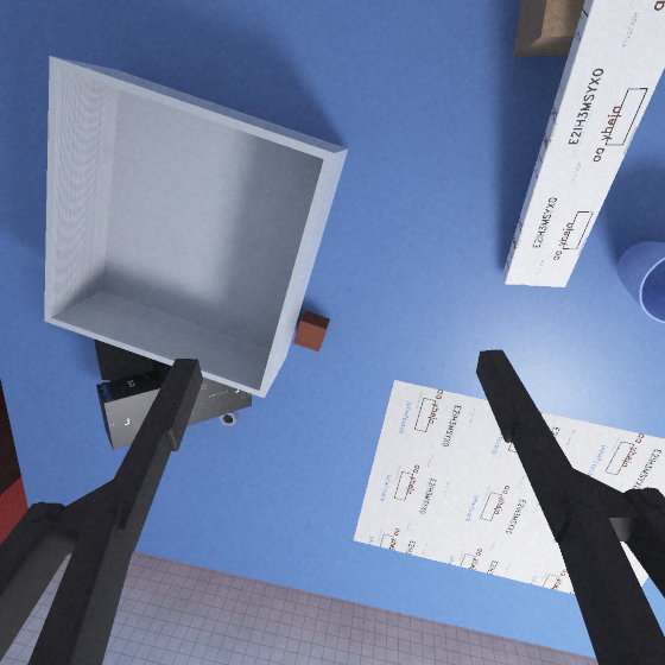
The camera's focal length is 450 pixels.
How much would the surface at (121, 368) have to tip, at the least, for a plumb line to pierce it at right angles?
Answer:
0°
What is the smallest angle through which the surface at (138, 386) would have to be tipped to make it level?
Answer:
90°
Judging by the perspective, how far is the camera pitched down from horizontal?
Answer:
64°
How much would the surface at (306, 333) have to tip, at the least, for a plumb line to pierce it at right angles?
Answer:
0°
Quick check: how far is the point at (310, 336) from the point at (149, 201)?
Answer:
17.5 cm
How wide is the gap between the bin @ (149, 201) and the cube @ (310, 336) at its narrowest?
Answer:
0.5 cm
